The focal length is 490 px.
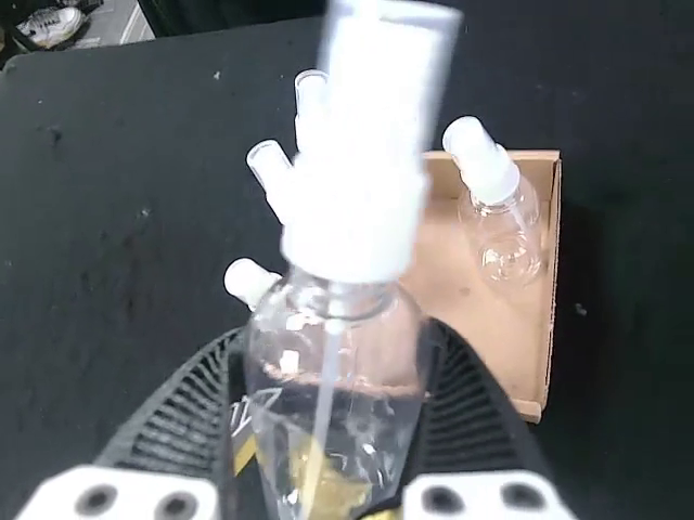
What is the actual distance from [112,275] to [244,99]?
8.13 inches

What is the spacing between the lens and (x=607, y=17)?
1.157 feet

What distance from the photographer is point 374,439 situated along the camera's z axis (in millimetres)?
120

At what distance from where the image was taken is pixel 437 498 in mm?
75

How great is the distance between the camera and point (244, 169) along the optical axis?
43.9 centimetres

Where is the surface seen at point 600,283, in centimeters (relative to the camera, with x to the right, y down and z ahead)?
(15.7, 1.7, 29.9)

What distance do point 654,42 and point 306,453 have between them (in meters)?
0.363

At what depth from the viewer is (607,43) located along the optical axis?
34.6 centimetres

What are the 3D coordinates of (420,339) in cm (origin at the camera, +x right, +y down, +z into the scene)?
(1.8, 1.9, 11.4)

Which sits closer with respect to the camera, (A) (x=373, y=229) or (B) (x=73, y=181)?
(A) (x=373, y=229)

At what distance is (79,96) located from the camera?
570 mm

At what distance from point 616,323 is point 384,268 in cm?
24.4

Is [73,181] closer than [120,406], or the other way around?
[120,406]

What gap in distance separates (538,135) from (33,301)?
1.585 feet

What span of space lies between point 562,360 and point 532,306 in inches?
1.40

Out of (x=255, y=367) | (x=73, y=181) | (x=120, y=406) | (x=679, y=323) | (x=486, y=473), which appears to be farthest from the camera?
(x=73, y=181)

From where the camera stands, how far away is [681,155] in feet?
0.998

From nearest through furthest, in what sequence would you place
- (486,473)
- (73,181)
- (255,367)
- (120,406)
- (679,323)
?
(486,473) < (255,367) < (679,323) < (120,406) < (73,181)

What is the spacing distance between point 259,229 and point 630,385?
283mm

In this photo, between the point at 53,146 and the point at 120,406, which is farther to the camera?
the point at 53,146

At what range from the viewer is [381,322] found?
10.9 centimetres

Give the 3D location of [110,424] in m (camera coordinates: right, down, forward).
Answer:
(-0.188, 0.138, 0.405)

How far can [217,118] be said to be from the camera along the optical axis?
474 mm
